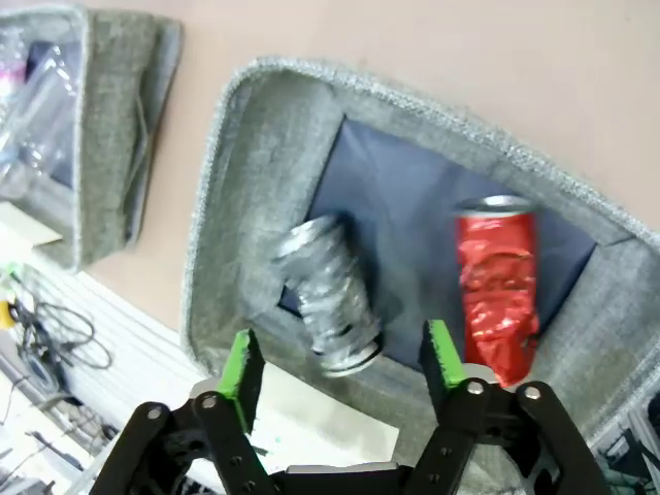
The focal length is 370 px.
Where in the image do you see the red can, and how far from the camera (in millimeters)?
(497, 292), 207 millimeters

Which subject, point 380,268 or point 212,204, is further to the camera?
point 380,268

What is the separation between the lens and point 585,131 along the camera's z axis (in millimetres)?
205

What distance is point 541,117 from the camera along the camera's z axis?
0.21 meters

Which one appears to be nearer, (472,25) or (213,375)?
(472,25)

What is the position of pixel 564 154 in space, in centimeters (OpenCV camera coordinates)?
(15.5, -6.7, 21.4)

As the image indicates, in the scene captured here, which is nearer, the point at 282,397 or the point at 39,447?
the point at 282,397

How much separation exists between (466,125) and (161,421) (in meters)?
0.15

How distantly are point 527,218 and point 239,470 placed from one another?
7.93 inches

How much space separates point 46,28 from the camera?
24.4 cm

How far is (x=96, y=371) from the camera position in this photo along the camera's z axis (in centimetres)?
59.7

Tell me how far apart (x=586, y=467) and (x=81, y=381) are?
84.5 centimetres

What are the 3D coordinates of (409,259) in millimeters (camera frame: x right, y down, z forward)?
(53, 4, 261)

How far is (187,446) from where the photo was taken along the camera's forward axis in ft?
0.31

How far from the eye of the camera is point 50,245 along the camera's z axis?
273 mm

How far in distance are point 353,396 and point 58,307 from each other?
0.60m

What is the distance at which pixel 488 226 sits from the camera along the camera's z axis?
0.669ft

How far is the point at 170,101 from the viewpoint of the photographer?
0.27 m
